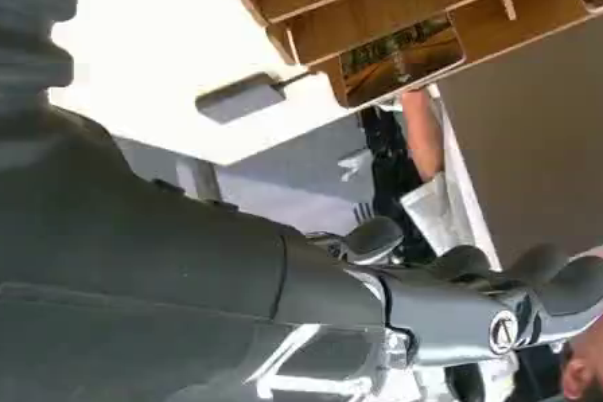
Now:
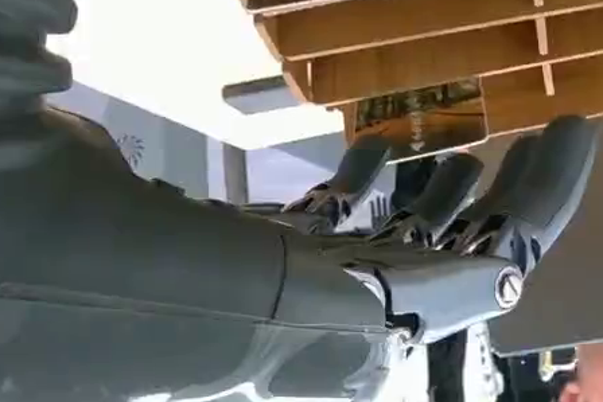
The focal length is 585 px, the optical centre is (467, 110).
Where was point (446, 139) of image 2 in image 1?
[426, 67]
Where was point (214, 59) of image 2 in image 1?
[184, 69]
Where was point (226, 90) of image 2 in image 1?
[200, 101]
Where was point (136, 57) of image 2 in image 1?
[107, 78]
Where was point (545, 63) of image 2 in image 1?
out of view
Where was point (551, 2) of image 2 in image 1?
out of view
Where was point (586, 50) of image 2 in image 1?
out of view
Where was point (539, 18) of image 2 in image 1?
out of view
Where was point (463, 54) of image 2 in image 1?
out of view
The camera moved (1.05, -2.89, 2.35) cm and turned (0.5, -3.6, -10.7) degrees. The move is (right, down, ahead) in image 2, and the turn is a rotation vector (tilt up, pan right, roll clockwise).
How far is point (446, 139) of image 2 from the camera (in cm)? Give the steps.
Match in image 1: (426, 67)
Lens distortion: small
Without the rotation = (426, 67) rotated by (-0.5, 3.6, 10.7) degrees = (471, 69)
Parallax in y = 69 - 139 = -70 px
Pixels from centre = 69 - 110 = -41 px
Depth = (focal length * move down - pixels from centre * move ahead) / parallax = (585 * (-2.89) - (-41) * 2.35) / (-70) = (-1690.65 - (-96.35)) / (-70) = -1594.3 / (-70) = 22.8 cm
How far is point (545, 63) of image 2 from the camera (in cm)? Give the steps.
Match in image 1: out of view, so can't triangulate
Depth: about 24.0 cm
